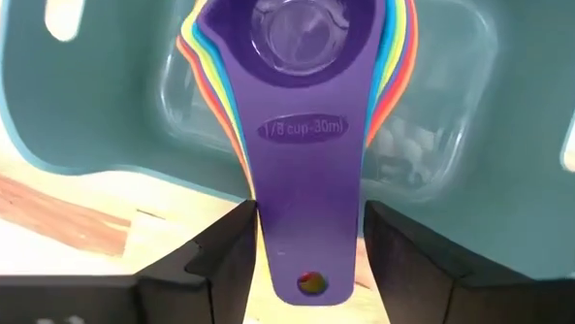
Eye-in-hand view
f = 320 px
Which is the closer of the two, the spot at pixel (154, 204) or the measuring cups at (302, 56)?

the measuring cups at (302, 56)

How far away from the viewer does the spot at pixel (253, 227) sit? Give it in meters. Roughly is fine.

0.09 meters

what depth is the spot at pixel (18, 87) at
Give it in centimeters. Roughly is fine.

11 centimeters

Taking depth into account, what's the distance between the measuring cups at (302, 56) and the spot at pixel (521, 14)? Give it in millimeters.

128 millimeters

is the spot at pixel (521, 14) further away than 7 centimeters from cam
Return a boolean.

true

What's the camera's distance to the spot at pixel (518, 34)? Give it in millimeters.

146 millimeters

